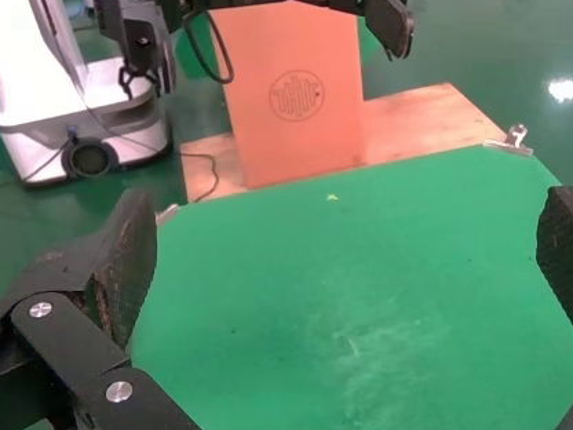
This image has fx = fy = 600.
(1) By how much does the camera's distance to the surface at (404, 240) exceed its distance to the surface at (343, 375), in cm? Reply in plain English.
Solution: My estimate is 15.3cm.
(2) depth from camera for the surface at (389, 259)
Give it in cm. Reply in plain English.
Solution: 76.0cm, roughly.
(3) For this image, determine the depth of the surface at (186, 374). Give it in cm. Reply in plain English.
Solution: Depth: 65.3cm.
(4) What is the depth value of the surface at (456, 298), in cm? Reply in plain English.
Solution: The depth is 69.5cm.
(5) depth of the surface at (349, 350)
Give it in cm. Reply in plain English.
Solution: The depth is 65.7cm.
